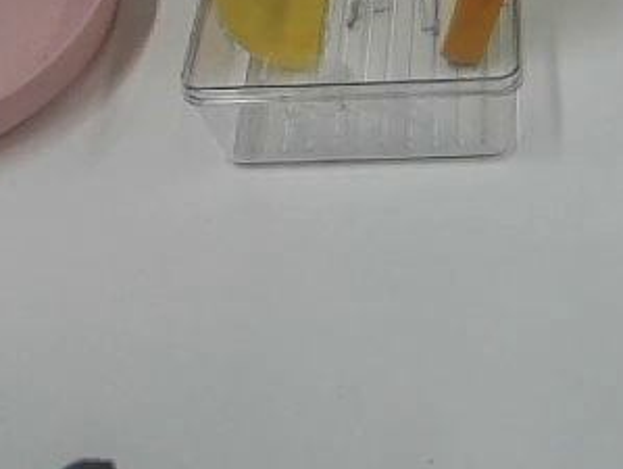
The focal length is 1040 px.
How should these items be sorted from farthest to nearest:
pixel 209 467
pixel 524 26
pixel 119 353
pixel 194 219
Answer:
pixel 524 26 → pixel 194 219 → pixel 119 353 → pixel 209 467

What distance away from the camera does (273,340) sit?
39.9 cm

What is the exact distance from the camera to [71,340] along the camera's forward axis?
417 millimetres

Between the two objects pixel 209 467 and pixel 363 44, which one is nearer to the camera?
pixel 209 467

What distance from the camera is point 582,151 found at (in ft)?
1.400

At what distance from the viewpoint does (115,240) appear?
442 millimetres

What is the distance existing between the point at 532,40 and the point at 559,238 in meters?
0.113

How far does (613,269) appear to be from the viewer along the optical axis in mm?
389

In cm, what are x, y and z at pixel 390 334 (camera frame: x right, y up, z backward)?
(3.0, -3.8, -39.1)

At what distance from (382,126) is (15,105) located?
0.160 m

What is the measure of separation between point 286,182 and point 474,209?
0.081 metres

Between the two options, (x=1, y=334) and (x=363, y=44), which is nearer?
(x=1, y=334)

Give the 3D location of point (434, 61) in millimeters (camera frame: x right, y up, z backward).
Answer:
(55, 78, -469)

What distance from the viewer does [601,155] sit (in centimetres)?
42.3

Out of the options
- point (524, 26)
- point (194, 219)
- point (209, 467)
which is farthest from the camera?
point (524, 26)

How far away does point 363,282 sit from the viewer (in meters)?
0.408

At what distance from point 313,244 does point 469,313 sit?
0.072m

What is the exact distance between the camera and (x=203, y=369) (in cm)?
39.8

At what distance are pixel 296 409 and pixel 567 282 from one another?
113mm

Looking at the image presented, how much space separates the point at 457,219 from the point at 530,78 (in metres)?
0.084

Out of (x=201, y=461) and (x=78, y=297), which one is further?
(x=78, y=297)

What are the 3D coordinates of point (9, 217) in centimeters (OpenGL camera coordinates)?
(-12.5, 0.7, -46.0)

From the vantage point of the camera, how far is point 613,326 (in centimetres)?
37.5
